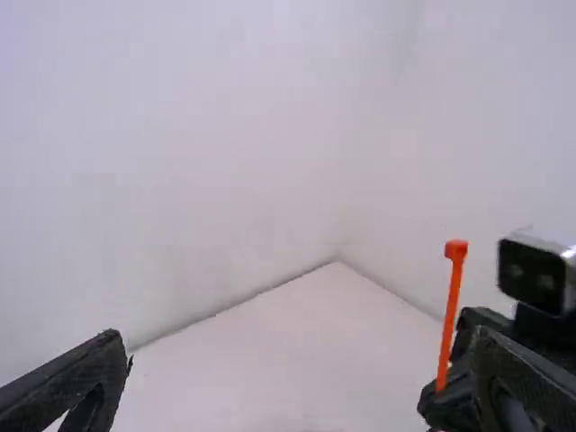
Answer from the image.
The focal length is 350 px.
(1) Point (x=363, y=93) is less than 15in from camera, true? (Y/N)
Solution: N.
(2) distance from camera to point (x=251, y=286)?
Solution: It's 31.3in away.
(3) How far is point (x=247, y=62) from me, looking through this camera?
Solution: The camera is 20.9in from point (x=247, y=62).
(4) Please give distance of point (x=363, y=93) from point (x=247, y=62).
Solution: Looks like 15.7in.
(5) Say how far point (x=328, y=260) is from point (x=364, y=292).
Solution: Looks like 6.1in.
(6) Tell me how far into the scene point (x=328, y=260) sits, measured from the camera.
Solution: 42.3in.
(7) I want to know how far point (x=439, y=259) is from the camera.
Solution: Point (x=439, y=259) sits about 36.5in away.
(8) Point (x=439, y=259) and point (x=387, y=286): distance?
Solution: approx 7.0in
